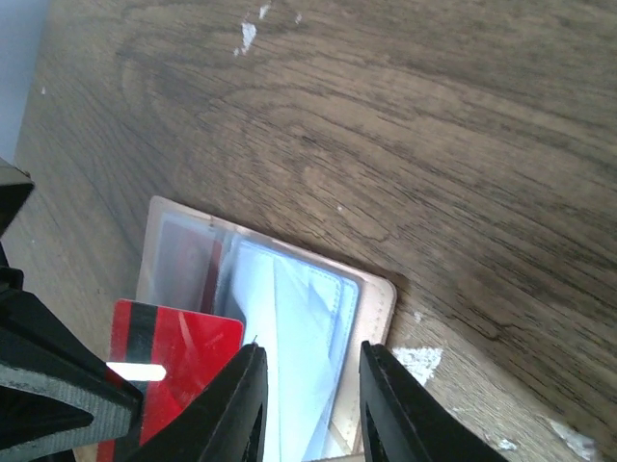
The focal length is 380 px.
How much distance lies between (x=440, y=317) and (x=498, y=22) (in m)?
0.089

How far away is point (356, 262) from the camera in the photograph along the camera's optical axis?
135 millimetres

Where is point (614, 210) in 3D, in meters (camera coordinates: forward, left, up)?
(0.090, -0.074, 0.005)

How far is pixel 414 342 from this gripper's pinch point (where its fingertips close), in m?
0.041

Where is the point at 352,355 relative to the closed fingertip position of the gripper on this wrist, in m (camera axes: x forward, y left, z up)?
(0.039, -0.015, -0.010)

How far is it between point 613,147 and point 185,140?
189mm

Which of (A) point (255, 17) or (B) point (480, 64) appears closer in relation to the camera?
(B) point (480, 64)

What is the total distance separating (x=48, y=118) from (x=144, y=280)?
25.5 cm

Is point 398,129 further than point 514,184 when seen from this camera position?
Yes

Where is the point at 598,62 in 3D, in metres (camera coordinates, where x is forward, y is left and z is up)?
(0.093, -0.073, 0.042)

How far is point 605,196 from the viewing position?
91 mm

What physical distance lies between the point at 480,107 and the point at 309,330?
98 millimetres

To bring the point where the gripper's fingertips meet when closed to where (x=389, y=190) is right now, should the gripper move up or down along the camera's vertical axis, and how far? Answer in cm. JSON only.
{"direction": "up", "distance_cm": 4.8}

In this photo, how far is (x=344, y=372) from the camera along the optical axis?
13.6 cm

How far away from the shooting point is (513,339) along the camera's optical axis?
102 mm

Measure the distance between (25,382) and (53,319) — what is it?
0.033m

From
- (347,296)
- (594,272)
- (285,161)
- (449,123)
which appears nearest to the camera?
(594,272)

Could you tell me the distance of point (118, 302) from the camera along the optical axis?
0.514ft

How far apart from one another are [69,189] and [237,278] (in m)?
0.234

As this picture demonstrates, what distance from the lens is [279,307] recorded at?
157 millimetres

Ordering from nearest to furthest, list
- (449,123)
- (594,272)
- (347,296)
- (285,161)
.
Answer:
(594,272) → (449,123) → (347,296) → (285,161)

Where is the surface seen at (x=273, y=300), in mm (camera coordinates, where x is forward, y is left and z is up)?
(159, 14, -30)

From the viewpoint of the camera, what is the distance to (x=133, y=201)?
24.6 cm

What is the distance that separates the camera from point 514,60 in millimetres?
105

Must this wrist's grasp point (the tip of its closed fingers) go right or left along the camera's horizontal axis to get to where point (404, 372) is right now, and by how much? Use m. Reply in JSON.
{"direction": "right", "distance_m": 0.018}

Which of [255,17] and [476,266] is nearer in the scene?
[476,266]

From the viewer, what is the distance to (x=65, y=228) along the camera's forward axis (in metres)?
0.324
